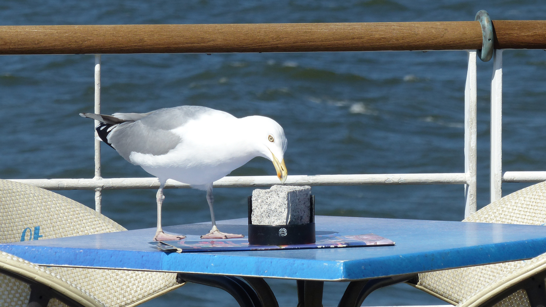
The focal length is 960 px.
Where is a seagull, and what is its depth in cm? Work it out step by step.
Position in the image: (193, 148)
Endpoints: (79, 113), (283, 156)
Size in pixels = sqrt((283 - 79)^2 + (156 - 113)^2) = 208 px
Physical size ≈ 41.9 cm
Distance = focal length * physical size / size in pixels = 960 * 41.9 / 208 = 193.4 cm
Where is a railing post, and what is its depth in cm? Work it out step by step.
Position in the image: (471, 135)
Endpoints: (466, 217), (473, 50)
Size in pixels = sqrt((473 - 466)^2 + (217 - 50)^2) = 167 px
Physical size ≈ 44.9 cm
Distance = focal length * physical size / size in pixels = 960 * 44.9 / 167 = 258.1 cm
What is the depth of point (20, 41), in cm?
247.4
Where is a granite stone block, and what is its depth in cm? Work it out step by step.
Position in the image: (281, 205)
Endpoints: (252, 209), (310, 202)
Size in pixels = sqrt((310 - 252)^2 + (209 - 202)^2) = 58 px
Physical size ≈ 10.8 cm
Distance = focal length * physical size / size in pixels = 960 * 10.8 / 58 = 178.8 cm
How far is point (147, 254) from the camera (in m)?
1.693
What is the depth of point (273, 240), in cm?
177.8
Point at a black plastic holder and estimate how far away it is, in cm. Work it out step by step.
Position in the image: (281, 231)
Endpoints: (248, 231), (314, 230)
Size in pixels = sqrt((314 - 248)^2 + (231 - 230)^2) = 66 px
Physical size ≈ 12.1 cm
Distance = focal length * physical size / size in pixels = 960 * 12.1 / 66 = 176.0 cm
